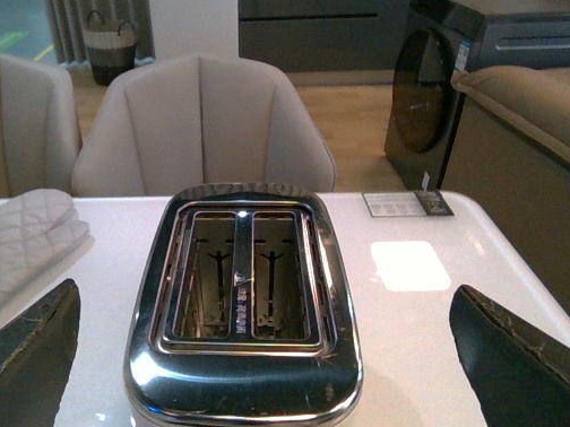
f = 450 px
Input: How far forward of the tool tip is the toaster at pixel 243,366, along the tool axis (meters)? Round it.
Output: 0.11 m.
Input: How big a vertical shift, in the tool frame, aims the gripper at the toaster at pixel 243,366 (meters)? Round it.
Output: 0.15 m down.
